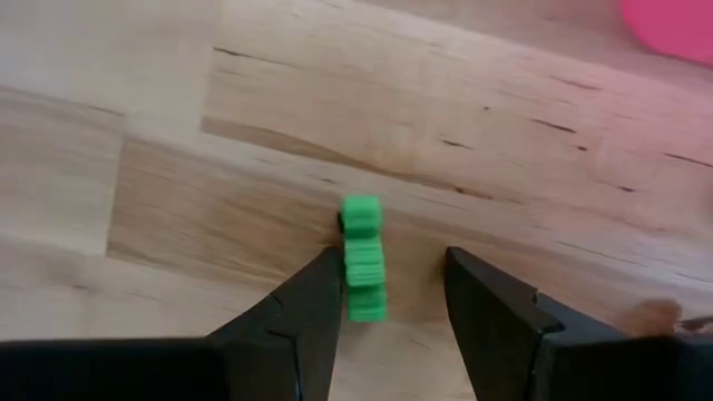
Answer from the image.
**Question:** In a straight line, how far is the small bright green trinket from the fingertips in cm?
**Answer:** approximately 1.4 centimeters

